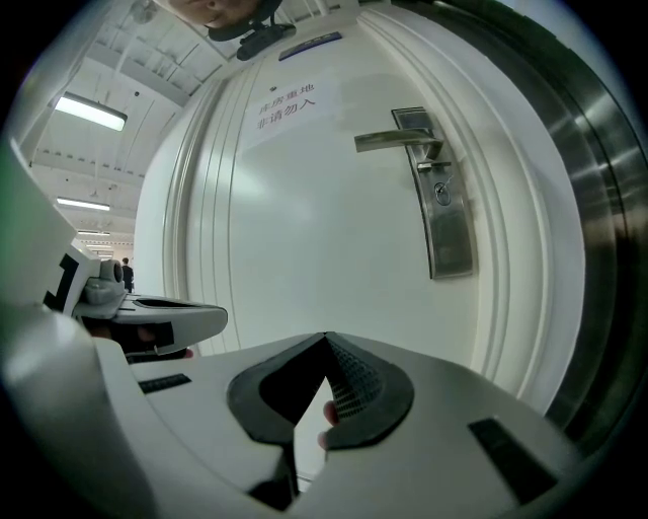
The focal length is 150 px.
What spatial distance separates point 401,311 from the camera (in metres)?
0.219

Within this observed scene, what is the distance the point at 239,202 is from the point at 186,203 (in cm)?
33.6

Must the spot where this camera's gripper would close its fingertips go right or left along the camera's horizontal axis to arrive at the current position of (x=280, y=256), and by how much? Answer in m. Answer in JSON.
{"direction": "left", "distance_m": 0.082}

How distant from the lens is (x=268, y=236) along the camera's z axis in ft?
1.019

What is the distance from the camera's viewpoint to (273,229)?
30.6 centimetres

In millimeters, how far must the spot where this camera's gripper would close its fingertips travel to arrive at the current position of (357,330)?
164

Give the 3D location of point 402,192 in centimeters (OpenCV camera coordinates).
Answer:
(12.5, -10.8, 22.1)

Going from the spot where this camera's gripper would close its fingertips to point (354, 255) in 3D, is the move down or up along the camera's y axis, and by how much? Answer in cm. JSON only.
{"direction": "up", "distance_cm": 5.7}

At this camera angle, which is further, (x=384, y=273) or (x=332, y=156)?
(x=332, y=156)

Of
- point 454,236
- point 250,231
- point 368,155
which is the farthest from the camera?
point 250,231

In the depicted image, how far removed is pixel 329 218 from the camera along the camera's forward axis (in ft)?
0.866

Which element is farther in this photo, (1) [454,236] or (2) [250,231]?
(2) [250,231]

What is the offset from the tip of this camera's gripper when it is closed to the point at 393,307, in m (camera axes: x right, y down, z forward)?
(0.114, 0.025, 0.117)

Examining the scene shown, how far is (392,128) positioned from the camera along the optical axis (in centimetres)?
22.3

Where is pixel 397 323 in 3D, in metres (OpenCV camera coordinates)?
(0.115, 0.104, 0.220)

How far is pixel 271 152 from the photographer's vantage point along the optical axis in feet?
1.041

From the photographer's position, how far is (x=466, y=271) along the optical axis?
18.1 centimetres

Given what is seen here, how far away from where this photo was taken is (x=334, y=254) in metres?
0.260

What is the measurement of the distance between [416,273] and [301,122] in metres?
0.408

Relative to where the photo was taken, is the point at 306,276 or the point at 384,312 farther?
the point at 306,276

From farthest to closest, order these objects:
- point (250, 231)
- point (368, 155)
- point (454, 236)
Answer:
point (250, 231) → point (368, 155) → point (454, 236)

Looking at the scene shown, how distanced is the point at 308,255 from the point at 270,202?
15.1 centimetres

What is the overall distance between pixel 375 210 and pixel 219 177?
1.565 ft

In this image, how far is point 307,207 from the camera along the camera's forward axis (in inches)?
11.02

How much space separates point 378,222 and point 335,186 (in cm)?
10.2

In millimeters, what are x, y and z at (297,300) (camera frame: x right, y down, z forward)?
(-54, 80, 284)

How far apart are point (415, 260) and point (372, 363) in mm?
197
